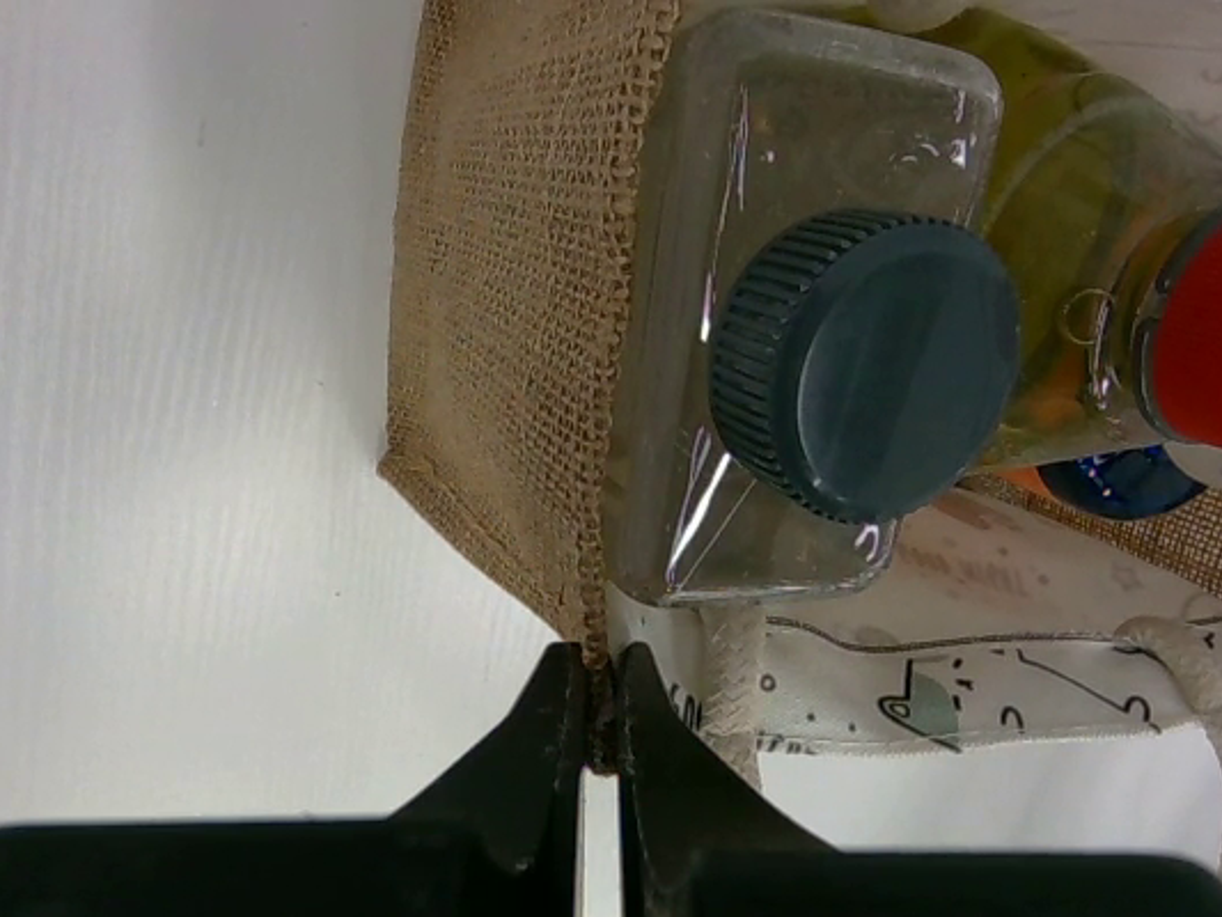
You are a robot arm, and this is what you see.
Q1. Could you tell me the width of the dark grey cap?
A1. Approx. 3.6 cm.

